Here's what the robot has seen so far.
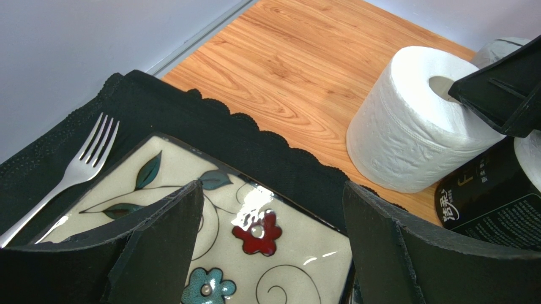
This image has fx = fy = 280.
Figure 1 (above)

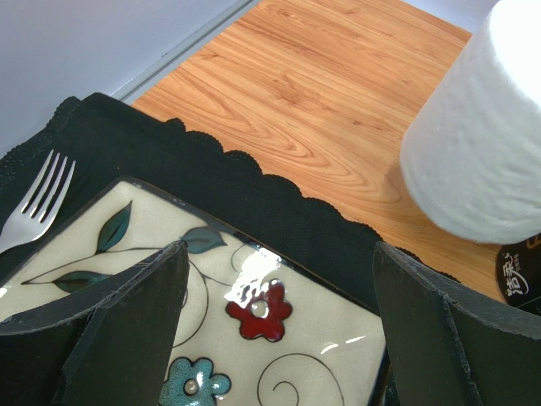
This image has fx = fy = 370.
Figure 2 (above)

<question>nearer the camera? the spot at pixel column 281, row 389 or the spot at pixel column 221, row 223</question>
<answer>the spot at pixel column 281, row 389</answer>
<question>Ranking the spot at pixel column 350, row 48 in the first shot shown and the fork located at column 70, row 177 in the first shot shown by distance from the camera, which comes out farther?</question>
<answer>the spot at pixel column 350, row 48 in the first shot shown</answer>
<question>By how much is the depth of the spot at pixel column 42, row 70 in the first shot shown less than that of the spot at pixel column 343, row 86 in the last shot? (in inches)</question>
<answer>4.8 inches</answer>
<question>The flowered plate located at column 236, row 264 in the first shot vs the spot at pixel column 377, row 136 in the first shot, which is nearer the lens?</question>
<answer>the flowered plate located at column 236, row 264 in the first shot</answer>
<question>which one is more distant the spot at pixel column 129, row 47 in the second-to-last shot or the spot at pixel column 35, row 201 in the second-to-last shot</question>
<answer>the spot at pixel column 129, row 47 in the second-to-last shot</answer>
